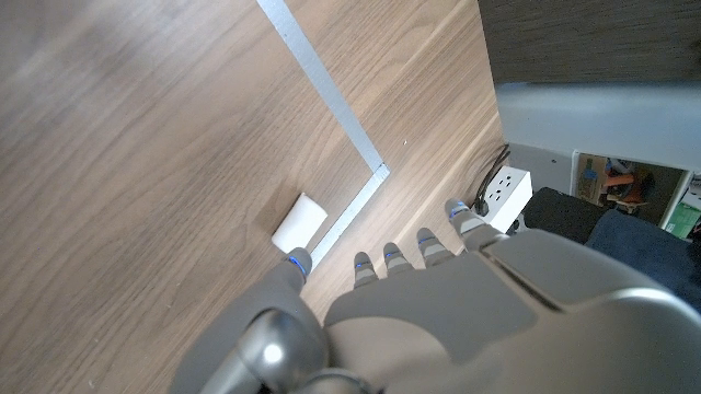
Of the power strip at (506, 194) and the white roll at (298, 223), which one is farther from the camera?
The power strip.
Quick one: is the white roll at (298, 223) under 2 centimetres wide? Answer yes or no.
No.
